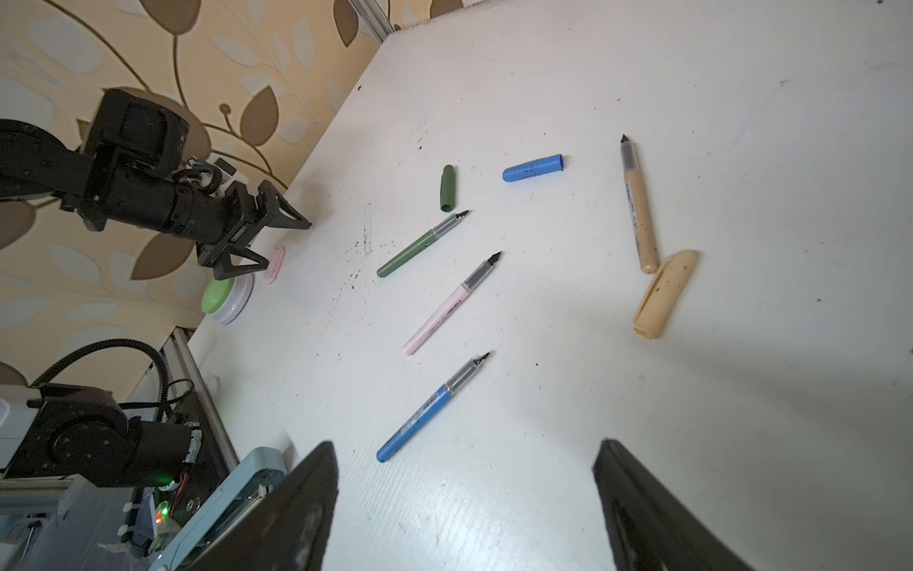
Prompt: camera frame: the location of the green cap @ x=448, y=179 relative to the green pen @ x=451, y=221, as left/right, up/down, forward/back distances?
A. 1 centimeter to the left, 5 centimeters up, 3 centimeters forward B. 1 centimeter to the left, 5 centimeters down, 3 centimeters forward
Response: A.

Prompt: so is the blue cap @ x=537, y=167 within 10 centimeters of the fingertips in a straight line or what?
A. No B. Yes
Response: A.

Prompt: Looking at the picture, are the fingertips to the right or to the left of the slim blue pen @ x=429, y=409?
A. left B. right
Response: B.

Prompt: Starting at the slim blue pen @ x=429, y=409 in the picture, would you move down or up to reach the blue cap @ x=537, y=167?
A. up B. down
Response: A.

